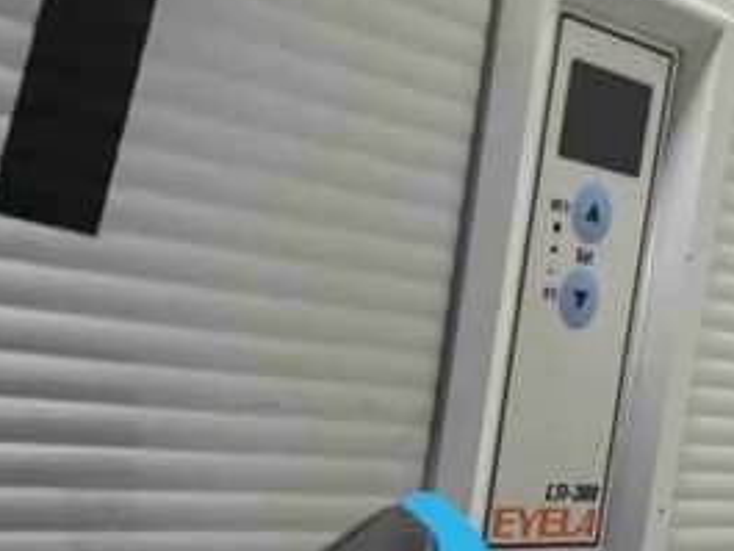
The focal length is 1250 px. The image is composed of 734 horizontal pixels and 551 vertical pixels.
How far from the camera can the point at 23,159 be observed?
0.207 meters

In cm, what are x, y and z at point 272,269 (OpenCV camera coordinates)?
(-1.8, -0.1, 23.8)

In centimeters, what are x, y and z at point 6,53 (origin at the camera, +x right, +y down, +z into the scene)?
(-5.8, -3.5, 20.5)

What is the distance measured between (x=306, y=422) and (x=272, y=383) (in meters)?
0.012

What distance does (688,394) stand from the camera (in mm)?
320

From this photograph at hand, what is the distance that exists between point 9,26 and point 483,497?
144 millimetres

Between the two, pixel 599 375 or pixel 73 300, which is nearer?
pixel 73 300

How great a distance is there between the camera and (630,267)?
12.07 inches

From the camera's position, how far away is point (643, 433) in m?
0.311

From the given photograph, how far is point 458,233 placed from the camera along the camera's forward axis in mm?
266

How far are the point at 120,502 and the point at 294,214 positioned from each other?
0.209 feet

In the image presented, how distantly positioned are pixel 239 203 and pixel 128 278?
0.087 ft

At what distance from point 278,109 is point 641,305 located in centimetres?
11.8

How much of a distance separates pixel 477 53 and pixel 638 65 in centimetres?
5.5

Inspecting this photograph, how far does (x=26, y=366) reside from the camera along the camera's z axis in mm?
210

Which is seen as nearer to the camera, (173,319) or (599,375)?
(173,319)

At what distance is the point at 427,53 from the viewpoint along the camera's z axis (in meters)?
0.258

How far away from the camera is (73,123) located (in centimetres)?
21.2

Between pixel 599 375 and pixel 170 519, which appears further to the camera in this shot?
pixel 599 375

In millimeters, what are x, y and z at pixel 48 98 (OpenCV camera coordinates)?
(-53, -29, 209)

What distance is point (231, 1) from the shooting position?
0.752 ft
